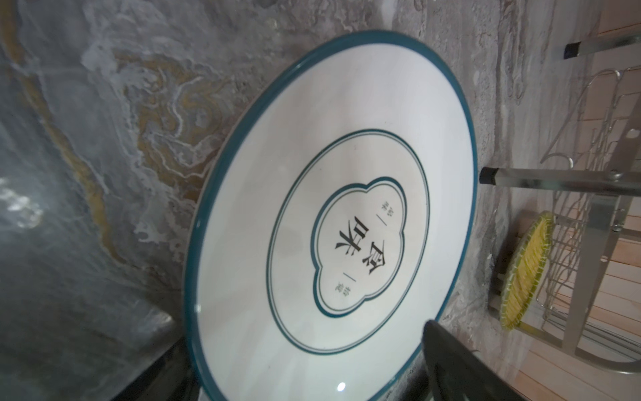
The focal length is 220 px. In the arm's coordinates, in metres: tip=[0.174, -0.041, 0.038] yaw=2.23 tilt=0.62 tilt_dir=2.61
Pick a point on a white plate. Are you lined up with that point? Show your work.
White plate: at (332, 220)
Spot straight below the gripper: (284, 303)
Error right in the picture ≈ 0.030 m
Error up in the picture ≈ 0.036 m
Picture right, in the arm's axes = (cos(yaw), sin(yaw)) = (cos(2.23), sin(2.23)) = (-0.612, 0.790)
Picture up, in the arm's axes = (-sin(yaw), cos(yaw)) = (-0.790, -0.612)
Move = error right * picture right + error up * picture up = 0.030 * (-0.612, 0.790) + 0.036 * (-0.790, -0.612) = (-0.047, 0.002) m
New position = tip + move = (0.174, -0.041) + (-0.047, 0.002) = (0.127, -0.039) m
Length of the move = sqrt((-0.047)^2 + 0.002^2) = 0.047 m
Lined up (within 0.02 m)? 0.047 >= 0.02, so no
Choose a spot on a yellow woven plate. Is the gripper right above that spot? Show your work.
Yellow woven plate: at (528, 273)
Spot straight below the gripper: (284, 303)
Error right in the picture ≈ 0.431 m
Error up in the picture ≈ -0.115 m (as if seen from straight overhead; perspective puts the point's pixel above the landing spot)
Picture right, in the arm's axes = (cos(yaw), sin(yaw)) = (cos(2.23), sin(2.23)) = (-0.612, 0.790)
Picture up, in the arm's axes = (-sin(yaw), cos(yaw)) = (-0.790, -0.612)
Move = error right * picture right + error up * picture up = 0.431 * (-0.612, 0.790) + (-0.115) * (-0.790, -0.612) = (-0.173, 0.411) m
New position = tip + move = (0.174, -0.041) + (-0.173, 0.411) = (0.001, 0.370) m
Length of the move = sqrt((-0.173)^2 + 0.411^2) = 0.446 m
Lined up (within 0.02 m)? 0.446 >= 0.02, so no
